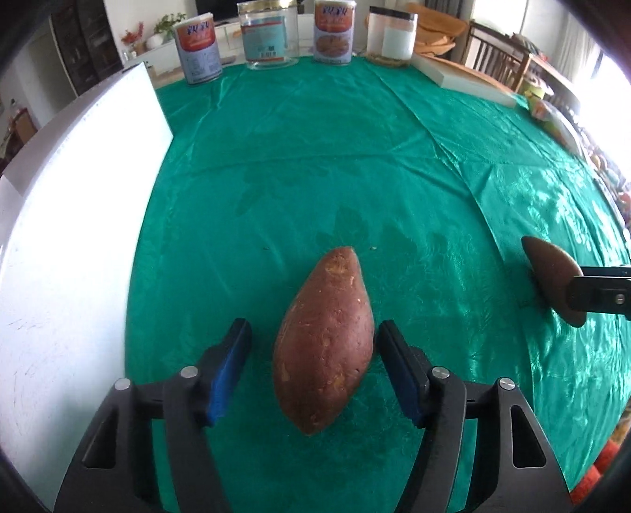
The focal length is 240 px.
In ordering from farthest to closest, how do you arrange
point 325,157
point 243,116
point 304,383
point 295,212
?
point 243,116 > point 325,157 > point 295,212 > point 304,383

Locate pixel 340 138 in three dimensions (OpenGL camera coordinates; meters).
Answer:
(0.025, 0.108, -0.195)

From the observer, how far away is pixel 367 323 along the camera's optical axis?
9.5 cm

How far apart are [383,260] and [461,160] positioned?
147mm

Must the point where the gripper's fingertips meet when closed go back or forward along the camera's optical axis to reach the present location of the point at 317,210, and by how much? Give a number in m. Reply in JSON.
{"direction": "forward", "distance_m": 0.028}

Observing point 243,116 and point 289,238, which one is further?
point 243,116

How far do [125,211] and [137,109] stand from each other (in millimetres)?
92

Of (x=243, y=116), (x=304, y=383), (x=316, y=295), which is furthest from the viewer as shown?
(x=243, y=116)

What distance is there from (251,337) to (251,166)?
0.13 m

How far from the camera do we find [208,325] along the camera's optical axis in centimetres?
12.4

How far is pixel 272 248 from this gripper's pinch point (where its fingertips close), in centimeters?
5.1

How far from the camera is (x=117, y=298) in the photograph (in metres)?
0.12

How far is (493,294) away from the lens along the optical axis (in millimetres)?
129

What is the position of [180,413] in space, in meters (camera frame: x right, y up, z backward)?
(-0.037, -0.043, -0.051)

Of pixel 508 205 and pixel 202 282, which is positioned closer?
pixel 202 282

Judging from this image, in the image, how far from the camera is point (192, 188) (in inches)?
6.71

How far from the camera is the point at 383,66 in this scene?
30.6 centimetres

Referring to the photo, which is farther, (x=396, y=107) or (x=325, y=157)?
(x=396, y=107)

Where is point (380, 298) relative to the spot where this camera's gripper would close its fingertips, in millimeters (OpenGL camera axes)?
(38, 14, -1)

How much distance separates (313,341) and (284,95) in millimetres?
274

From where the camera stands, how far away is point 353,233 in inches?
5.93

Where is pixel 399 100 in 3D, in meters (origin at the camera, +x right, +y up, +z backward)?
(0.108, 0.199, -0.239)

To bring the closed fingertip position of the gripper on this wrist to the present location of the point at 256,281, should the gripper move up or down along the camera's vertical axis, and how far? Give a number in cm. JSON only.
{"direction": "up", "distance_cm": 2.3}

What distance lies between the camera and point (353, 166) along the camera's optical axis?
17.8 centimetres

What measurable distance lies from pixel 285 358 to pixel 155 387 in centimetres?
5.1

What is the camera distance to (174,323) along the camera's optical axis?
124 mm

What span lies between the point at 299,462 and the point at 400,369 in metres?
0.07
